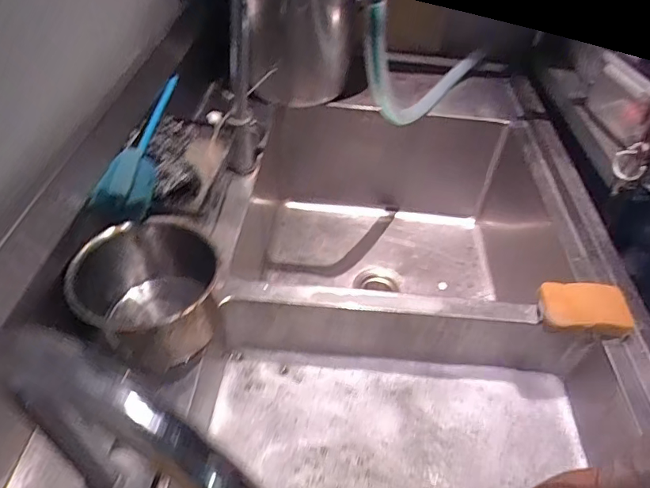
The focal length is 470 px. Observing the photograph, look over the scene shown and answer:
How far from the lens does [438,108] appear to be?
1.023 metres

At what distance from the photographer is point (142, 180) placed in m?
0.578

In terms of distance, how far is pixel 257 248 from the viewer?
3.472ft

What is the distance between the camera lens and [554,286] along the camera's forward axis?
24.96 inches

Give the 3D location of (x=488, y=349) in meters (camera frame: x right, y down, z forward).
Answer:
(0.244, 0.157, 0.688)

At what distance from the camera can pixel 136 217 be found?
1.866 ft

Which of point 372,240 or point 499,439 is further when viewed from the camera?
point 372,240

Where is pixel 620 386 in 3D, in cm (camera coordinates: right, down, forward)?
(36.8, 17.8, 56.9)

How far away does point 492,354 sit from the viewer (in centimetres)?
70.0

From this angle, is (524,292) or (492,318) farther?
(524,292)

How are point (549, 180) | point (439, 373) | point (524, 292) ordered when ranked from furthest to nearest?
point (524, 292)
point (549, 180)
point (439, 373)

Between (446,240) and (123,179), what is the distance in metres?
0.841

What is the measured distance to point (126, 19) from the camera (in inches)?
30.53

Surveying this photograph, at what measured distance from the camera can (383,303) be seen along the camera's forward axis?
2.060 ft

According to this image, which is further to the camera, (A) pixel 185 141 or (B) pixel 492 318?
(A) pixel 185 141

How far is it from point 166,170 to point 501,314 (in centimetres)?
48.8

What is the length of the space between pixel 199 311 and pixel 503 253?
971 millimetres

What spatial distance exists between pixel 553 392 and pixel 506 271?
63.5cm

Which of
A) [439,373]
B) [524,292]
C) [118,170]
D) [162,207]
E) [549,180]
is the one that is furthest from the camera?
[524,292]

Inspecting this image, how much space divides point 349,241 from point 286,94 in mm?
391

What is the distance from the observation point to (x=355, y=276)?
3.541ft

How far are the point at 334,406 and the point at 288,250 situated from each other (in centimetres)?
51.6

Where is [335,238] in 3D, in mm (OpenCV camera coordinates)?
(27, -15, 1187)
